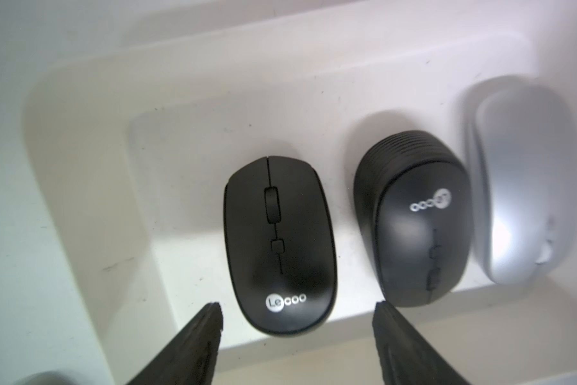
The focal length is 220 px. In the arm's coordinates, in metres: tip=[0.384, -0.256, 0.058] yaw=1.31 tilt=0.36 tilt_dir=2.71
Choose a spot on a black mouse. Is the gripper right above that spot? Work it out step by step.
Black mouse: pixel (279, 246)
Going straight down, the gripper lands at: (298, 288)
Gap right in the picture ≈ -0.010 m
Gap up in the picture ≈ 0.020 m
Picture right, in the arm's axes = (cos(yaw), sin(yaw)) = (cos(1.31), sin(1.31)) = (0.258, 0.966)
Picture up, in the arm's axes = (-sin(yaw), cos(yaw)) = (-0.966, 0.258)
Move = gap right · picture right + gap up · picture up = -0.010 · (0.258, 0.966) + 0.020 · (-0.966, 0.258) = (-0.022, -0.004) m
Target = tip + move = (0.384, -0.256) + (-0.022, -0.004) = (0.362, -0.260) m
Length of the move = √((-0.022)² + (-0.004)²) = 0.022 m
Lined up (within 0.02 m)? 0.022 ≥ 0.02, so no
